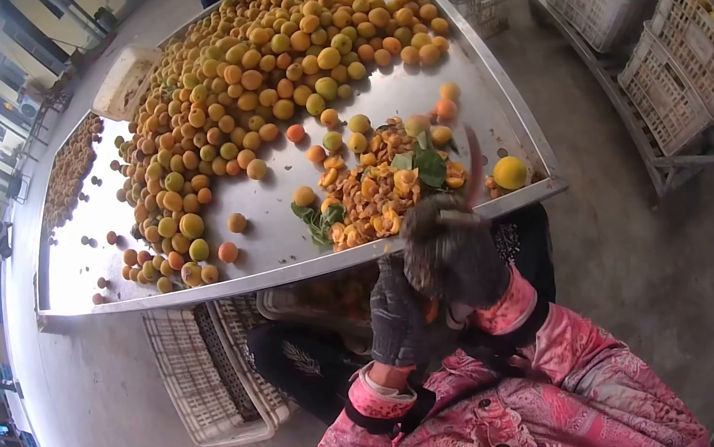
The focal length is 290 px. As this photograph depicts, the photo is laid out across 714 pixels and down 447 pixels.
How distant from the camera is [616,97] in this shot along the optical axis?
56.4 cm

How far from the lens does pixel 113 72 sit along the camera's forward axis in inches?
27.86

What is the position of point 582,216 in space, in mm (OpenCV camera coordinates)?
(689, 4, 689)

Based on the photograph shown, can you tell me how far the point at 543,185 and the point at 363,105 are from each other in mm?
371

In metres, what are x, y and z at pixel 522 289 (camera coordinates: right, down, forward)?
(0.164, 0.071, 0.253)

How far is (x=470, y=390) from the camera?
33.8cm

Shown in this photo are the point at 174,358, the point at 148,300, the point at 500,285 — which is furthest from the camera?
the point at 174,358

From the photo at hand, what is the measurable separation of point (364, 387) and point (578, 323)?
0.822 ft

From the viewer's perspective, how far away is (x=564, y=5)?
1.958ft

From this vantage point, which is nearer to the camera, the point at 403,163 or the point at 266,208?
the point at 403,163

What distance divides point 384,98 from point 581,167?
68.2 cm

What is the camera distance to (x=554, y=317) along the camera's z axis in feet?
0.82

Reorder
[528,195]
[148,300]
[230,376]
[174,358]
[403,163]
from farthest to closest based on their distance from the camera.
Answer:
[230,376], [174,358], [148,300], [403,163], [528,195]

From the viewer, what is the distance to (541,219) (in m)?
0.40

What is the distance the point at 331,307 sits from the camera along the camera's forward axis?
747mm

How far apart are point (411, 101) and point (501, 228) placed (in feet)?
0.94

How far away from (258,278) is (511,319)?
0.36 metres

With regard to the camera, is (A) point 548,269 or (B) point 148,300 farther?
(B) point 148,300

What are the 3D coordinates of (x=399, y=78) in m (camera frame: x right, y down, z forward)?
(0.088, -0.292, 0.533)

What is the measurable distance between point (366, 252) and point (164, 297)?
1.380 feet

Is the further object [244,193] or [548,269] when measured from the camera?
[244,193]

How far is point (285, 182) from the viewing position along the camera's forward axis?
1.756 ft

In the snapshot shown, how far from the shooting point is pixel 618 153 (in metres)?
0.62
